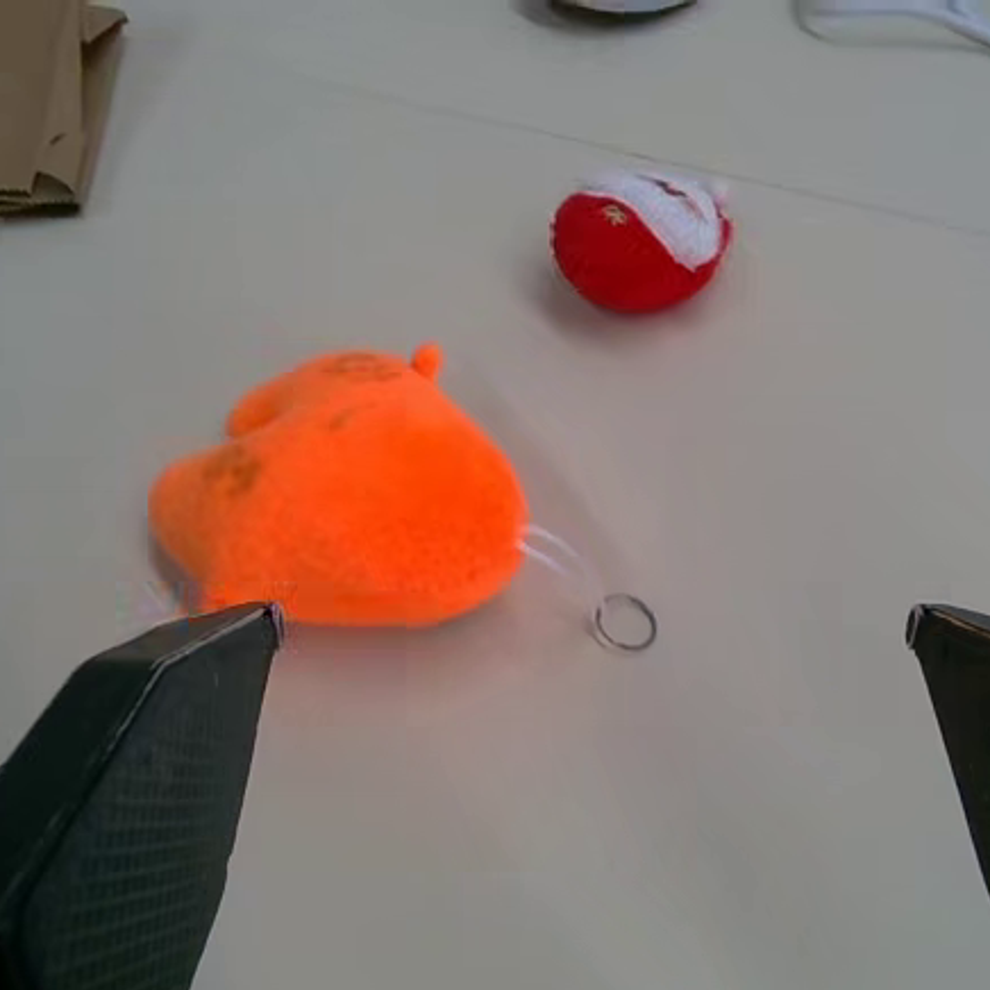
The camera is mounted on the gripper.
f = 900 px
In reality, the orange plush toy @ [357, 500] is 8.3 cm wide.
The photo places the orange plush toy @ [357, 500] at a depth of 21.0 cm.
